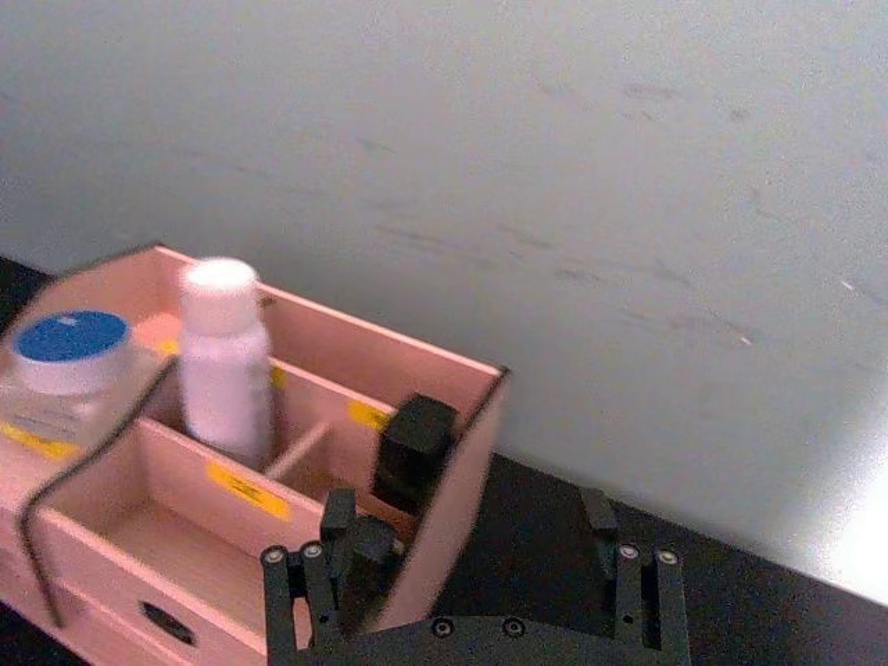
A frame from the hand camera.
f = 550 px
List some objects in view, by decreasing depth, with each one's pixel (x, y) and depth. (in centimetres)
pink organizer box: [143, 543]; 29.1 cm
white plastic bottle: [226, 396]; 26.9 cm

